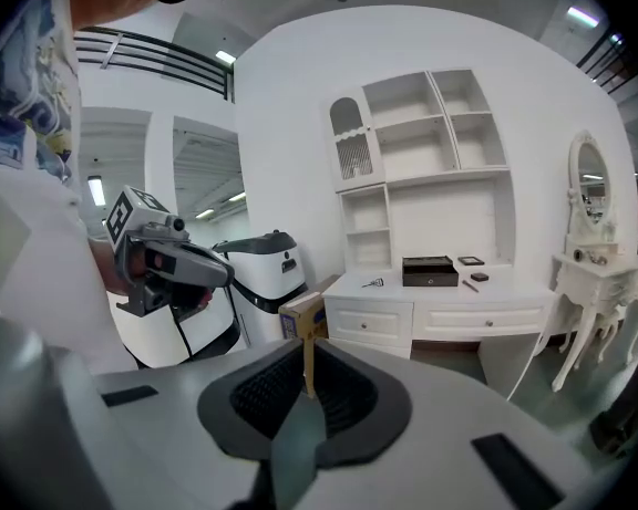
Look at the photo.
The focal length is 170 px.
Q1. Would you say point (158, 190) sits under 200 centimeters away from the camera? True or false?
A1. True.

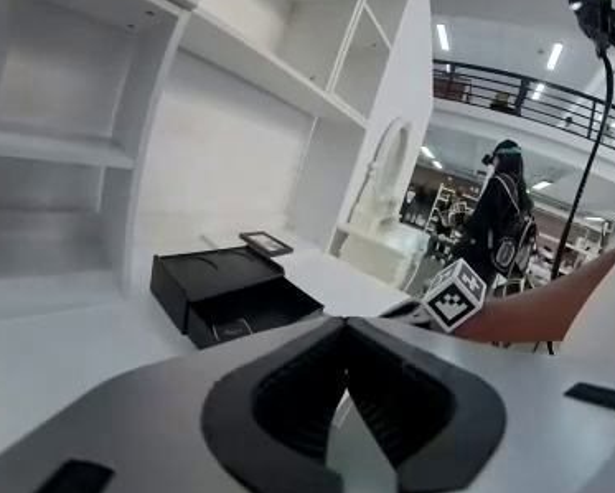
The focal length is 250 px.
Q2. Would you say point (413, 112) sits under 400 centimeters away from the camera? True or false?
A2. True.

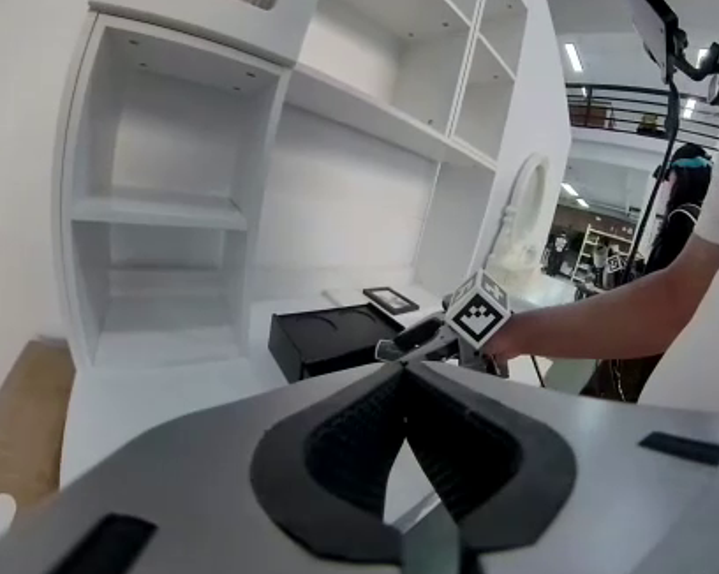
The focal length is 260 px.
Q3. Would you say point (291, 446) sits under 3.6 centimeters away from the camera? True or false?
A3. False.

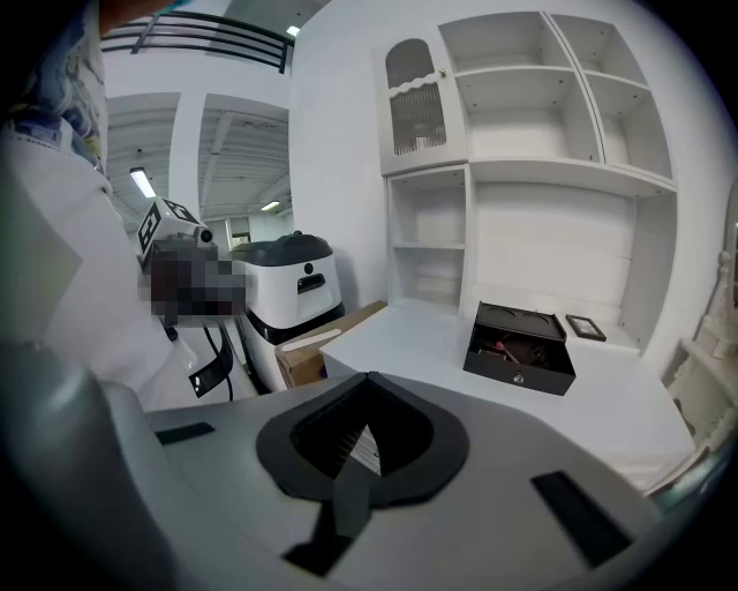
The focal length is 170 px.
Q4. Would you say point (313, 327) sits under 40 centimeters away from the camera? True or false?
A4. False.

